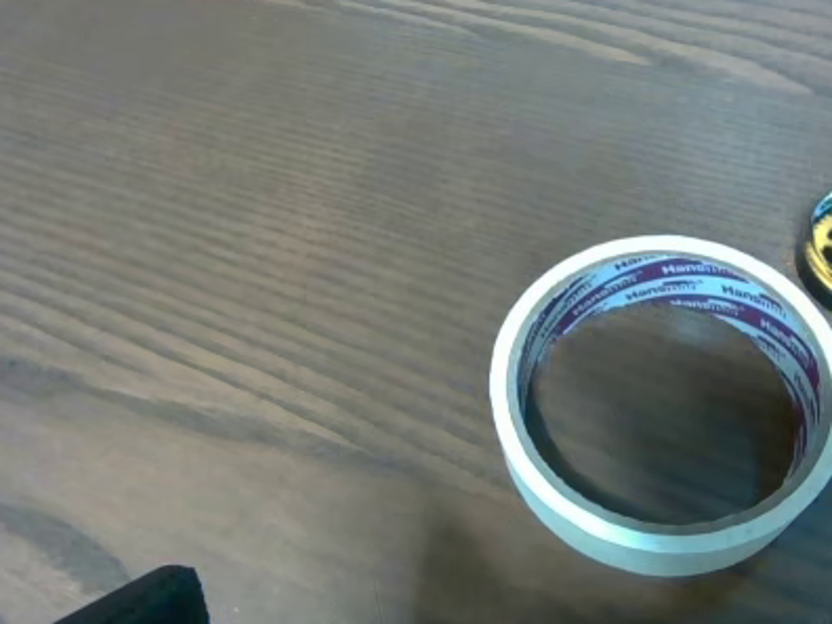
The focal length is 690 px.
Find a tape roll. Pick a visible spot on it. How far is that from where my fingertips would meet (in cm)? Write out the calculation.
Where the fingertips would meet: at (506, 606), depth ≈ 9.5 cm
Tape roll: at (664, 269), depth ≈ 19.7 cm
Ahead = object depth - fingertip depth = 19.7 - 9.5 = 10.2 cm
Right of the fingertips ≈ 4.5 cm
Down from the fingertips ≈ -6.1 cm
Total distance = √(ahead² + right² + down²) = √(10.2² + 4.5² + (-6.1)²) = 12.7 cm
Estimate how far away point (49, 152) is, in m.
0.272
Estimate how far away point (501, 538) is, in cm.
18.2
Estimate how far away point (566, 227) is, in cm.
23.0
